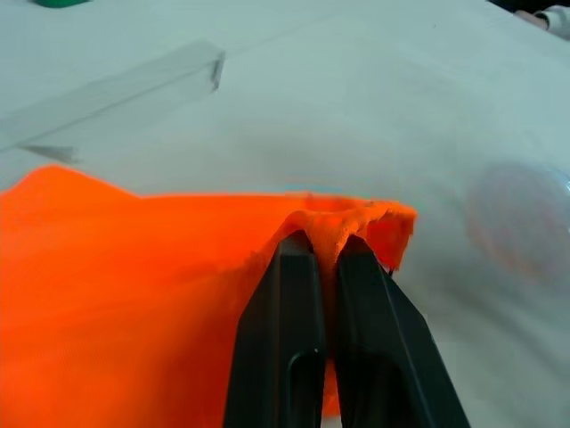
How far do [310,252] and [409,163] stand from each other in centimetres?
21.1

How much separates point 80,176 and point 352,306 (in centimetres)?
17.3

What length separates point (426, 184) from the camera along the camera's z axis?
0.824 feet

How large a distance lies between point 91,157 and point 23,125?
0.046 metres

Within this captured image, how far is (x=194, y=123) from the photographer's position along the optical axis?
23.7 centimetres

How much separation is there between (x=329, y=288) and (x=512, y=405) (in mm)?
162

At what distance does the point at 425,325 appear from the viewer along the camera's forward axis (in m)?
0.063

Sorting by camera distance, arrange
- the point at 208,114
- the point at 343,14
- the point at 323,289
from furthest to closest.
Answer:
1. the point at 343,14
2. the point at 208,114
3. the point at 323,289

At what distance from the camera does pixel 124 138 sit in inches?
8.47

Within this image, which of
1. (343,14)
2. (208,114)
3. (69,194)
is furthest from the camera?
(343,14)

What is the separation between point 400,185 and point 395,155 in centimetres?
3.1

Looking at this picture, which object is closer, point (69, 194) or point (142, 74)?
point (69, 194)

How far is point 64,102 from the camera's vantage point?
0.724ft

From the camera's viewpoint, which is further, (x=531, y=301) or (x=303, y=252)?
(x=531, y=301)

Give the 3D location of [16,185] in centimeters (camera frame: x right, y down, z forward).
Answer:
(-13.7, -1.5, 17.6)

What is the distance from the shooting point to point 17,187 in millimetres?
174

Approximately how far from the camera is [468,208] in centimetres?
24.6

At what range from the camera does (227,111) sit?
0.825 feet

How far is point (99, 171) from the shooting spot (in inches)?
7.73

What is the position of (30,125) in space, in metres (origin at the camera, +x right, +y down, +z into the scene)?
(-0.150, -0.053, 0.204)

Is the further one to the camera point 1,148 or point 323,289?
point 1,148

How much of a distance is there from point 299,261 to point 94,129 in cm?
19.7

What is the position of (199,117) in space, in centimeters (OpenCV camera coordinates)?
(-5.9, -6.8, 24.2)
